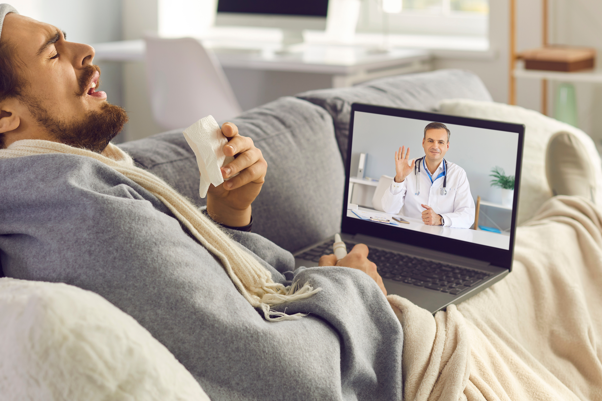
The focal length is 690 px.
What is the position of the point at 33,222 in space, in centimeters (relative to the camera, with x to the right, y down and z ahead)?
(-33, 3, 85)

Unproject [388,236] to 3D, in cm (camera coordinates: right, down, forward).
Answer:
(17, 7, 135)

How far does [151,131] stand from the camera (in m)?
3.83

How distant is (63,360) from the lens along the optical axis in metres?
0.60

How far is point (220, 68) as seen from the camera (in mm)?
3073

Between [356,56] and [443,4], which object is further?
[443,4]

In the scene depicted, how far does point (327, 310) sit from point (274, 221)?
0.52 meters

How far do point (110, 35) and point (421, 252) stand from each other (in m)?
3.16

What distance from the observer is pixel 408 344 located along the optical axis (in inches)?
39.4

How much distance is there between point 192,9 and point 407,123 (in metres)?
3.10

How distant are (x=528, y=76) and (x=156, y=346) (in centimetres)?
255

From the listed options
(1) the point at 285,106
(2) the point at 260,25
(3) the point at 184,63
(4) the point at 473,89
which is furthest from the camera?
(2) the point at 260,25

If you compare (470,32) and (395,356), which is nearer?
(395,356)

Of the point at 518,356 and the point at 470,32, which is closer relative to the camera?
the point at 518,356

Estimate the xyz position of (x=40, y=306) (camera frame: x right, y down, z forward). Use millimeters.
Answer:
(-235, 96, 618)

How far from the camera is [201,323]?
2.63 feet

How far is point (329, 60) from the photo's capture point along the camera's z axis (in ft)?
9.46

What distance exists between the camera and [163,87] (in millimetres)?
2994

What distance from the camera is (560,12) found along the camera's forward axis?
3140 millimetres

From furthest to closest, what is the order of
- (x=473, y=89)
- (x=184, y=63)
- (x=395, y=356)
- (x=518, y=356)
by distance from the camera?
1. (x=184, y=63)
2. (x=473, y=89)
3. (x=518, y=356)
4. (x=395, y=356)

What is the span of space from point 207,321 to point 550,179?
1248 mm

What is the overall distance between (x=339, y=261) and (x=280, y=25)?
2.34 m

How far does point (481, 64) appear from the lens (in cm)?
331
